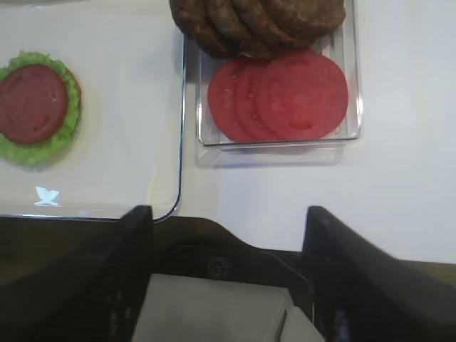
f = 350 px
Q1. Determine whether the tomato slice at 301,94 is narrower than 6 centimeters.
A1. No.

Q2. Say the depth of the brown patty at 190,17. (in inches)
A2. Maybe 11.0 inches.

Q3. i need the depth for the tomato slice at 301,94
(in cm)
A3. Around 30.0 centimeters.

